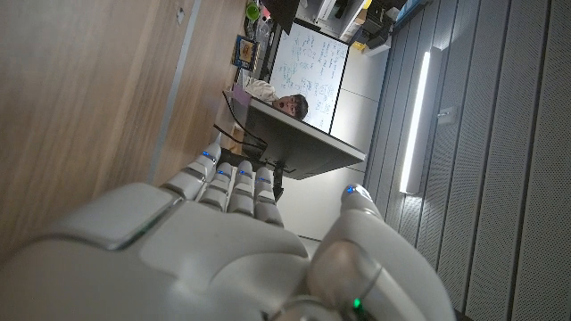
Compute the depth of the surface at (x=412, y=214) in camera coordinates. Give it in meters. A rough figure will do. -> 1.67
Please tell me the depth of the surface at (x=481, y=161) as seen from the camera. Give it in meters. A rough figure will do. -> 1.28
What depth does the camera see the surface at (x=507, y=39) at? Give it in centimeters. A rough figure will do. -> 130
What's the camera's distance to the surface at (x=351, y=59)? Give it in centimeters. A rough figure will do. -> 237
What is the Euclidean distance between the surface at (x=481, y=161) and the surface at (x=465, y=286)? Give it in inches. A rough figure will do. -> 29
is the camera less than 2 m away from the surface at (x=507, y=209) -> Yep.
